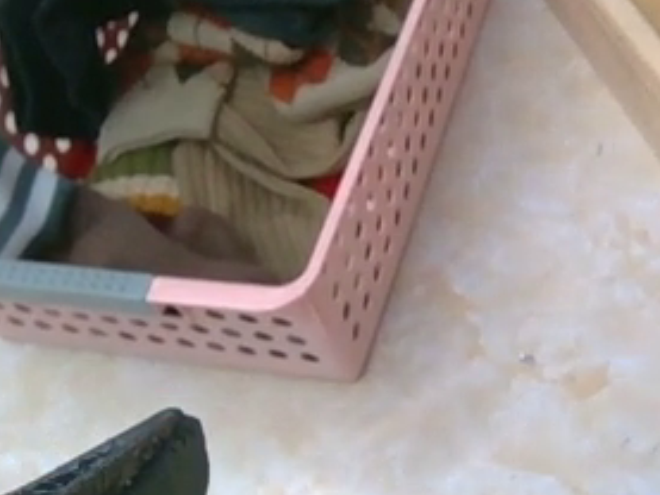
Question: If you stretched a string from pixel (330, 246) straight to pixel (39, 289), how long would it be (millimeters)? Answer in JSON.
Answer: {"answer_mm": 115}

Question: Compared with pixel (484, 24), is pixel (330, 246) closer to the camera? Answer in JSON.
Answer: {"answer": true}

Question: Tell me how far into the scene pixel (575, 396) sits, measured from the camera. Give it in millimeters. Answer in JSON.
Answer: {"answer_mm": 410}

Question: Compute the depth of pixel (539, 367) in camera coordinates. Give it in millimeters. Answer in JSON.
Answer: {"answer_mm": 422}

Question: How far does the camera sit from pixel (17, 381) (millimeters)? Answer in JSON.
Answer: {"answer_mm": 507}

Question: Let me know the depth of pixel (394, 431). Give it in millimeters. Answer in JSON.
Answer: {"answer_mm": 427}

Question: Distance of pixel (39, 289) from the lens (millimeters)? Answer in JSON.
Answer: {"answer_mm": 419}

